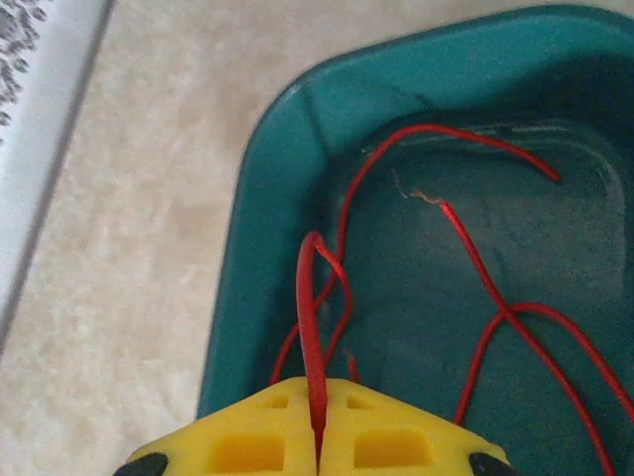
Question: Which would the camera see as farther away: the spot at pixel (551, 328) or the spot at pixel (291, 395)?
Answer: The spot at pixel (551, 328)

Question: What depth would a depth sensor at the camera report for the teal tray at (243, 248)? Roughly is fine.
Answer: 20 centimeters

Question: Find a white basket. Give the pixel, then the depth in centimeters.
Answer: Not visible

